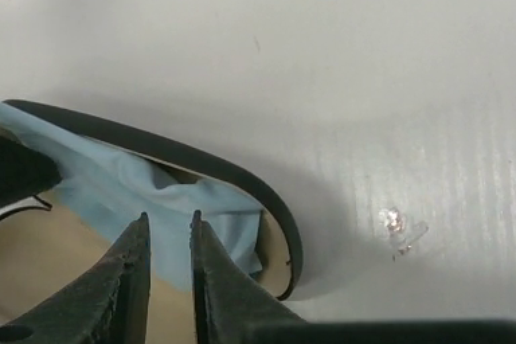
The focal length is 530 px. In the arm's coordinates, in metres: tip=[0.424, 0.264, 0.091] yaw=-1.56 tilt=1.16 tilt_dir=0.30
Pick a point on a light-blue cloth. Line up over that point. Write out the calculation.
Light-blue cloth: at (109, 186)
Spot straight below the gripper: (233, 240)
Error right in the picture ≈ -0.058 m
Error up in the picture ≈ 0.025 m
Picture right, in the arm's axes = (cos(yaw), sin(yaw)) = (cos(-1.56), sin(-1.56)) = (0.011, -1.000)
Picture up, in the arm's axes = (-sin(yaw), cos(yaw)) = (1.000, 0.011)
Move = error right × picture right + error up × picture up = -0.058 × (0.011, -1.000) + 0.025 × (1.000, 0.011) = (0.024, 0.058) m
Target = tip + move = (0.424, 0.264) + (0.024, 0.058) = (0.448, 0.322) m
Length of the move = √(0.024² + 0.058²) = 0.063 m
Already lined up (within 0.02 m)? 0.063 ≥ 0.02, so no
